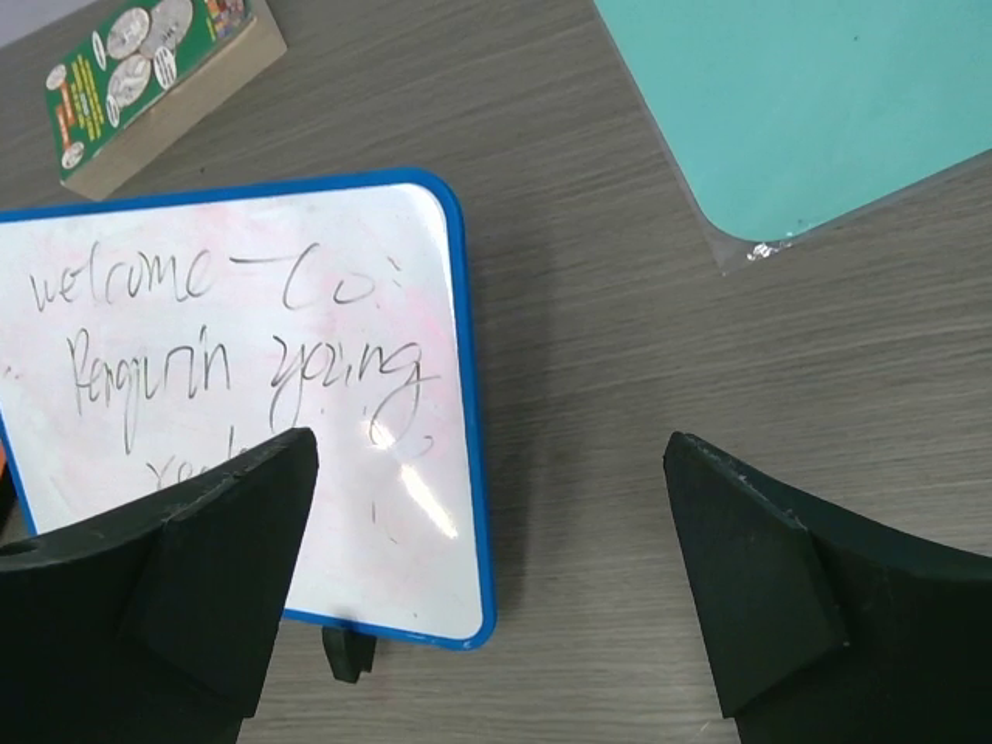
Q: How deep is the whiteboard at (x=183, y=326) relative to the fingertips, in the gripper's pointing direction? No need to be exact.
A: 0.11 m
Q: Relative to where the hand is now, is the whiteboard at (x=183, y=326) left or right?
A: left
